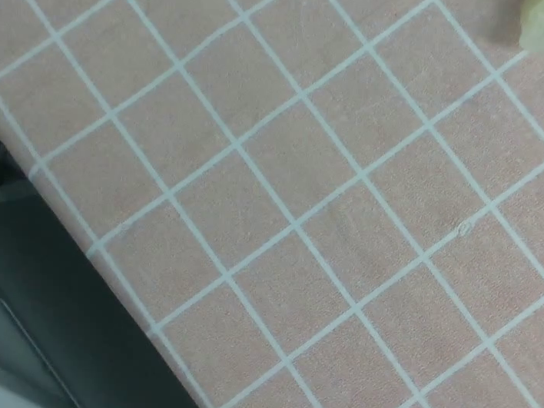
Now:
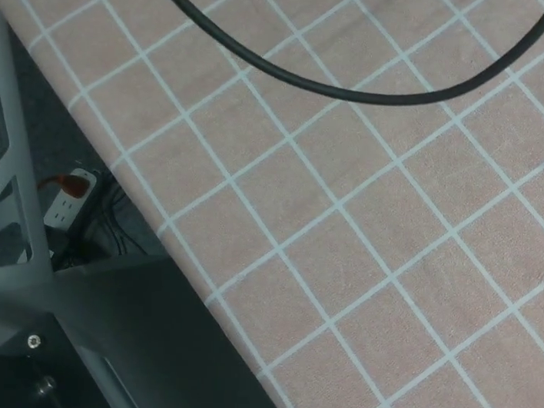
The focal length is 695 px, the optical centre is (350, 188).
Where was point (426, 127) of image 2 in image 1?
[335, 54]
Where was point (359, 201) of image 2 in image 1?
[260, 140]
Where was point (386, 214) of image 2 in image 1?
[289, 154]
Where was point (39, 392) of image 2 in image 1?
out of view
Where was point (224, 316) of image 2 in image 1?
[108, 269]
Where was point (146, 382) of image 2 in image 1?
[54, 317]
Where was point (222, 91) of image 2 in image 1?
[99, 8]
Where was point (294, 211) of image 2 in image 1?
[185, 151]
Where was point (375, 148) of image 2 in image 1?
[276, 79]
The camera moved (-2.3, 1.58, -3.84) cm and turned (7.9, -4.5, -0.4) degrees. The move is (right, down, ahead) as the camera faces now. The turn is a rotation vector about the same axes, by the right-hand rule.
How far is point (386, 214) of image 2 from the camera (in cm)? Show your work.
Same point in image 1: (289, 154)
Lens distortion: small
Corrected for the turn = (289, 154) rotated by (-7.9, 4.5, 0.4) degrees = (344, 250)
Shift in x = 344 - 386 = -42 px
Pixels from centre = 344 - 350 = -6 px
Depth = (focal length * move right - pixels from centre * move ahead) / shift = (695 * (-2.3) - (-6) * (-3.84)) / (-42) = (-1598.5 - 23.04) / (-42) = -1621.54 / (-42) = 38.6 cm
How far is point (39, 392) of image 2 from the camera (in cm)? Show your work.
Same point in image 1: out of view, so can't triangulate
Depth: about 36.7 cm
